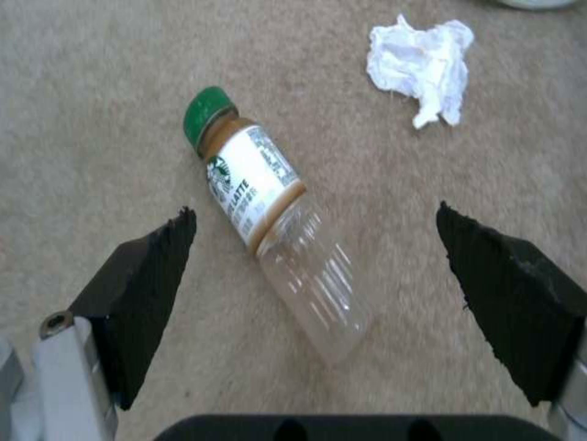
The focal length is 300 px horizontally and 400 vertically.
1. Report the depth value at the point at column 167, row 267. (Unit: mm)
101 millimeters
2. Determine the distance from the point at column 44, row 296 to the point at column 135, row 415. (Unit: mm)
86 millimeters
3. What distance separates the point at column 135, row 415 from the camera? (Unit: mm)
192 millimeters
4. Between the point at column 271, row 200 and the point at column 167, row 267, how far is it? (Unit: mm)
100 millimeters
5. What is the distance between the camera and the point at column 271, row 200? (Unit: mm)
194 millimeters
6. Please report the distance between the lens and the point at column 262, row 318. (Unit: mm)
224 millimeters
